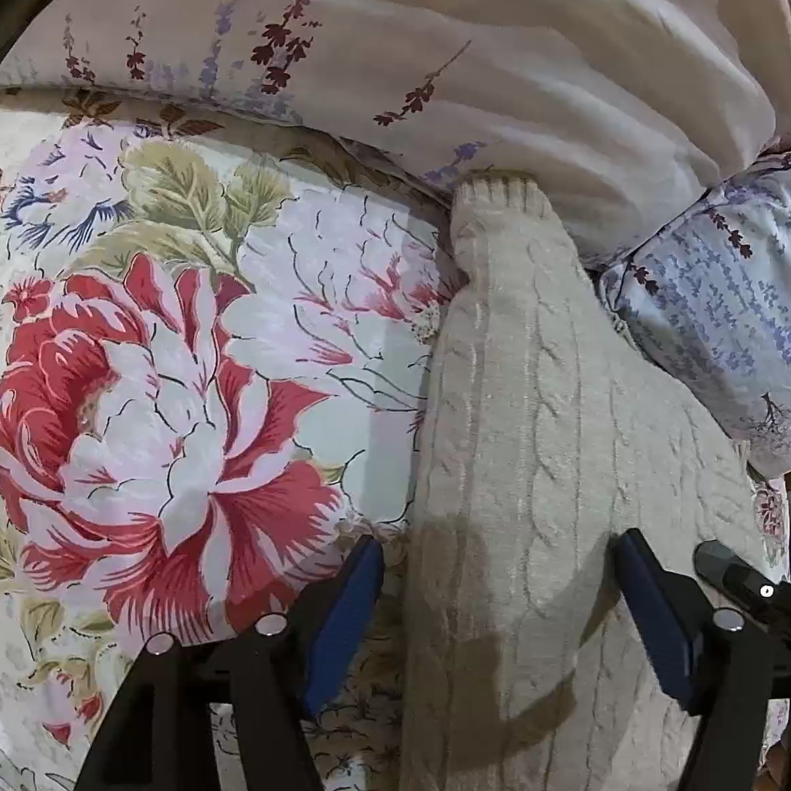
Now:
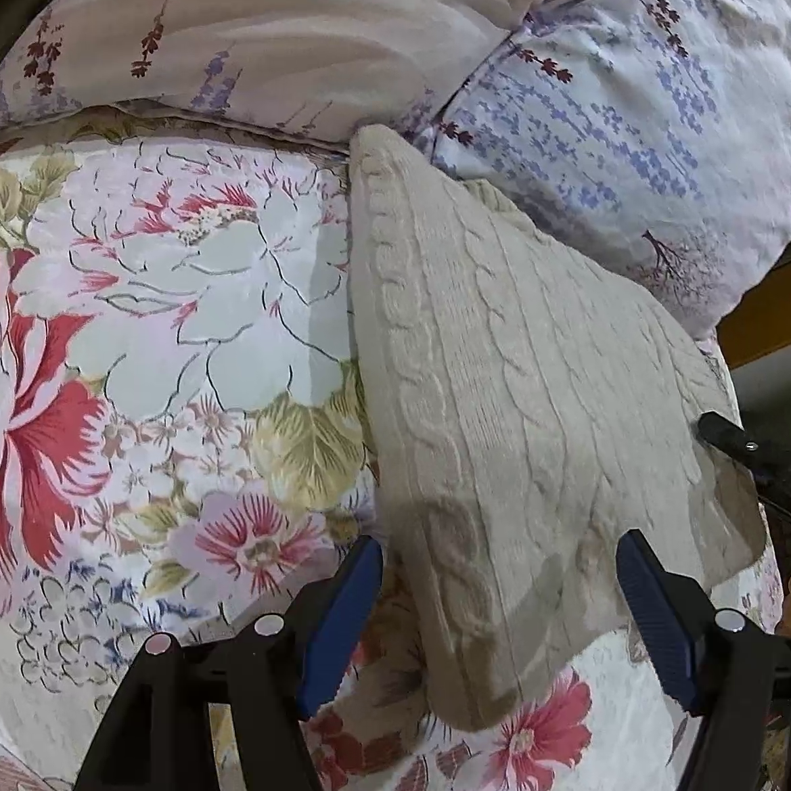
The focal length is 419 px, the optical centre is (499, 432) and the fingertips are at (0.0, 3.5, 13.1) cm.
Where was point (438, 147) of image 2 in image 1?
[626, 288]
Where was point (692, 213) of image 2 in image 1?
out of view
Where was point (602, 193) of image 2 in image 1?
[744, 359]
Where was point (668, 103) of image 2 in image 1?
out of view
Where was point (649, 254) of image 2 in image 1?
[762, 412]
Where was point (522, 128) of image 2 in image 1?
[701, 292]
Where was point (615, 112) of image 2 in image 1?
[774, 290]
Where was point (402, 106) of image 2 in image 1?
[611, 245]
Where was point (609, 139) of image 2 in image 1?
[763, 313]
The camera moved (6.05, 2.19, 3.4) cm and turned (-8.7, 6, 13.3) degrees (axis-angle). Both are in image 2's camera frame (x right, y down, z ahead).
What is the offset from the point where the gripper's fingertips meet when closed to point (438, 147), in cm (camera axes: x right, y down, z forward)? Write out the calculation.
Same point in image 1: (626, 288)
Lens distortion: too large to triangulate
Estimated depth ~ 18.8 cm
Right of the camera ~ -3.4 cm
Down from the camera ~ -15.6 cm
Offset = (right, down, depth) - fingertips = (-3.4, -15.6, 18.8) - (0.0, 3.5, 13.1) = (-3.4, -19.1, 5.7) cm
Would the fingertips close on that exact spot? no
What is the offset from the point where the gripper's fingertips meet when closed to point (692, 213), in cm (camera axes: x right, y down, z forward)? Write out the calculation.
Same point in image 1: out of view, so can't triangulate
Estimated depth ~ 24.7 cm
Right of the camera ~ 13.8 cm
Down from the camera ~ -15.7 cm
Offset = (right, down, depth) - fingertips = (13.8, -15.7, 24.7) - (0.0, 3.5, 13.1) = (13.8, -19.2, 11.6) cm
Would the fingertips close on that exact spot? no
